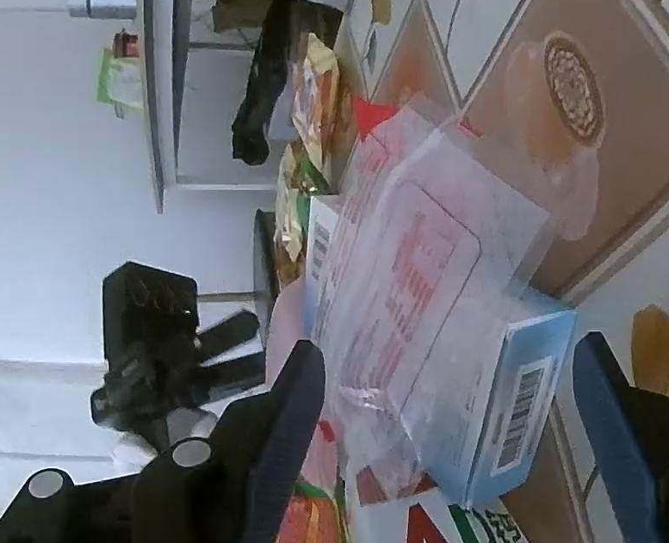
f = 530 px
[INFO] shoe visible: no
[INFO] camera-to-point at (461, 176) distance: 13.8 cm
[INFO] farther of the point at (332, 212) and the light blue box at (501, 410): the point at (332, 212)
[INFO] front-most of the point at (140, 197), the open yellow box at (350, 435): open yellow box not found
